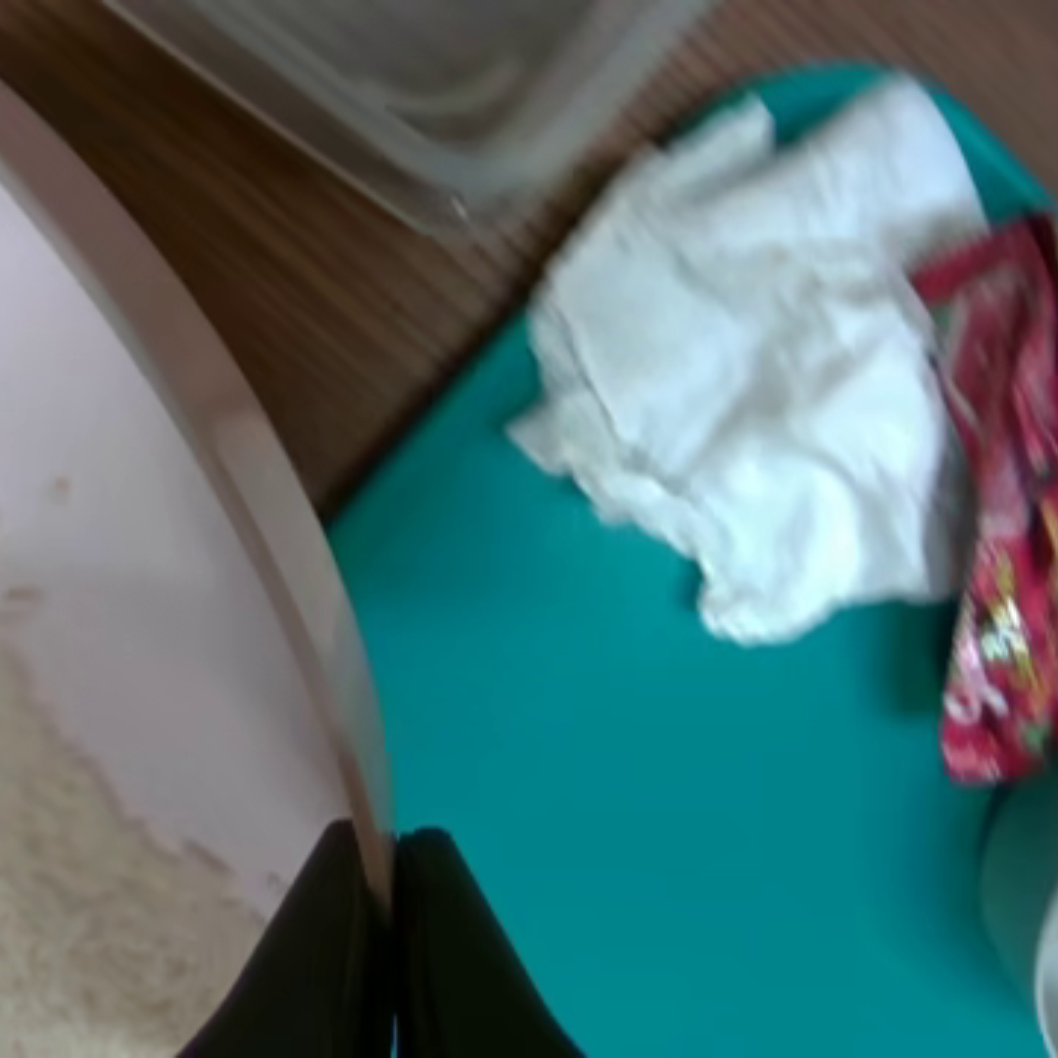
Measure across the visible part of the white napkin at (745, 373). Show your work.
True size ≈ 13.1 cm
Edges: (730, 635), (761, 104)
Size in the image = √((761 − 730)² + (635 − 104)²) = 532 px
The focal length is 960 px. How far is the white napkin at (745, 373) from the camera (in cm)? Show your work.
Depth = focal length × true size ÷ size in the image = 960 × 13.1 ÷ 532 = 23.6 cm
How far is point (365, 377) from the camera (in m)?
0.257
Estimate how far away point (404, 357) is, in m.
0.256
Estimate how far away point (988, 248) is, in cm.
21.2
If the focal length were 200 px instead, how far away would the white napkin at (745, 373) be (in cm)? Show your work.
Depth = focal length × true size ÷ size in the image = 200 × 13.1 ÷ 532 = 4.9 cm
